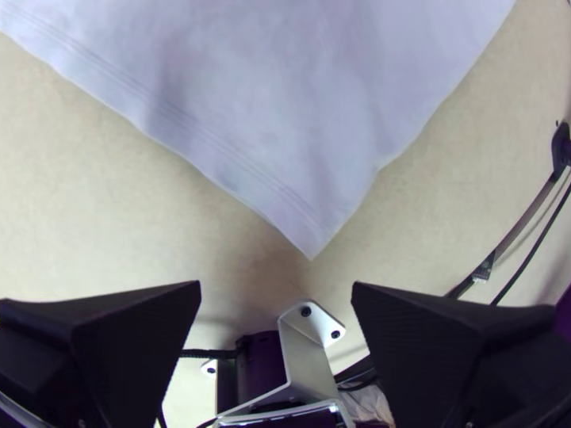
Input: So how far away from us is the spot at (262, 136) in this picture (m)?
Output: 0.133 m
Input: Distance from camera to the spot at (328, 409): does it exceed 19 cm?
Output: No
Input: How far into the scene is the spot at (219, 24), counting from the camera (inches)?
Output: 4.1 in
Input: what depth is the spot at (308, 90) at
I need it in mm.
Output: 126 mm
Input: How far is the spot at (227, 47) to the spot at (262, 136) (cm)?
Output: 4.9 cm
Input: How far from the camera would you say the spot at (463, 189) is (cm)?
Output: 16.6 cm
